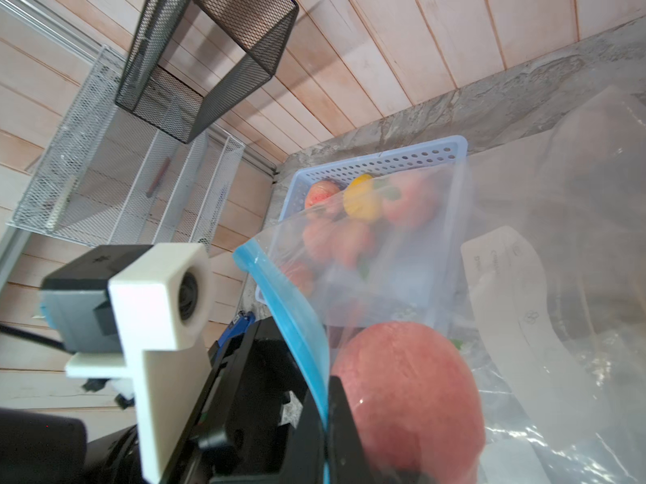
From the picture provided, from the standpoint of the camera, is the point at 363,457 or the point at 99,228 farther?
the point at 99,228

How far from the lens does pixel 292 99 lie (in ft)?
1.948

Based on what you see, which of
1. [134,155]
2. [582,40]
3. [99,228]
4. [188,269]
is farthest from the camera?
[134,155]

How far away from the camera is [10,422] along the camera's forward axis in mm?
106

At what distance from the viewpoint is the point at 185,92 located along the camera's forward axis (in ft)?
1.954

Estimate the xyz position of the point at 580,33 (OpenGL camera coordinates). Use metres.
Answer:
(0.325, 0.245, -0.332)

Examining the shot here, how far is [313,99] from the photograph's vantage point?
0.572 metres

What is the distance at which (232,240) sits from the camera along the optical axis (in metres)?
0.774

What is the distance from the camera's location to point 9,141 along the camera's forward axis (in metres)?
0.519

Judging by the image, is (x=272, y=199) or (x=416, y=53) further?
(x=272, y=199)

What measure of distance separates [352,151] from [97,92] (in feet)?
1.708

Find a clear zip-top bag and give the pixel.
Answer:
(585,234)

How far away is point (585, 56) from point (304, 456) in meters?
0.490

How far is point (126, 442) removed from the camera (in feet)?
0.453

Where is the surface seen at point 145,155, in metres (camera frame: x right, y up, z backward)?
(-0.389, 0.177, -0.599)

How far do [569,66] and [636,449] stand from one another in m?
0.384

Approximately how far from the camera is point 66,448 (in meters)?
0.115

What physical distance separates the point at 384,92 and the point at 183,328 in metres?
0.529
